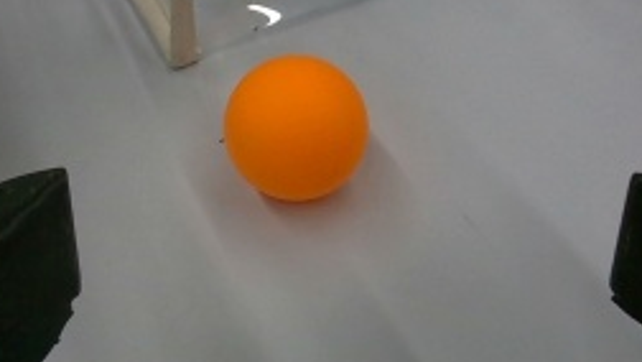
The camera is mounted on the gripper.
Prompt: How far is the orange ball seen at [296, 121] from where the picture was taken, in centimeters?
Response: 13.8 centimeters

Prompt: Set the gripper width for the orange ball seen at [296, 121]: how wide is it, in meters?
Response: 0.038 meters

